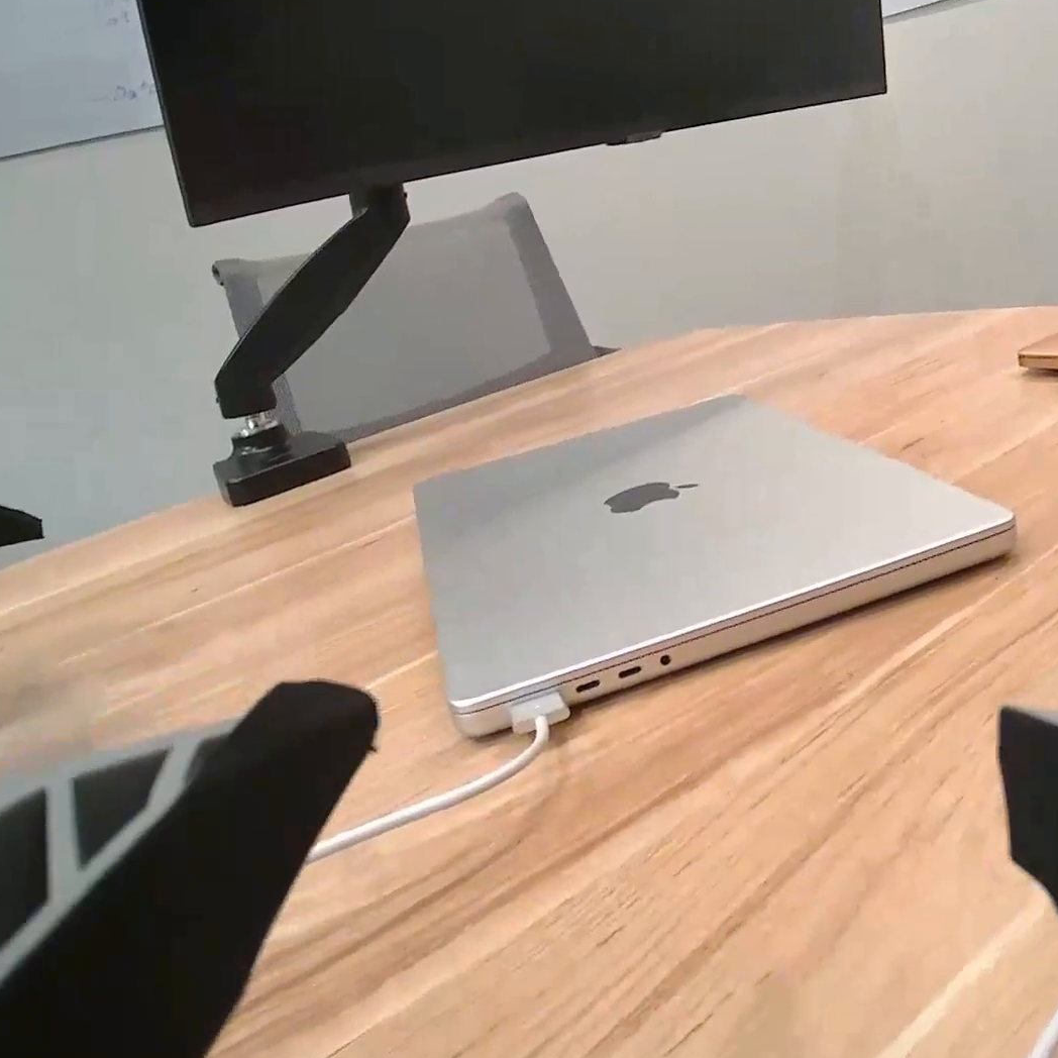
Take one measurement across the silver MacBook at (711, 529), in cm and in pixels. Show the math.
Real size ~ 21.7 cm
Opposite edges: (434, 614), (911, 469)
Apparent size = sqrt((911 - 434)**2 + (614 - 469)**2) = 499 px
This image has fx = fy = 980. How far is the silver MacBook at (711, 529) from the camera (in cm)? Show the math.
Depth = focal length * real size / apparent size = 980 * 21.7 / 499 = 42.6 cm
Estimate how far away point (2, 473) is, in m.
1.693
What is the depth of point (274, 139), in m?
0.638
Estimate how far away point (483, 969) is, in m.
0.223
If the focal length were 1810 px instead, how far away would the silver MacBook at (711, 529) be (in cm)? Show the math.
Depth = focal length * real size / apparent size = 1810 * 21.7 / 499 = 78.7 cm
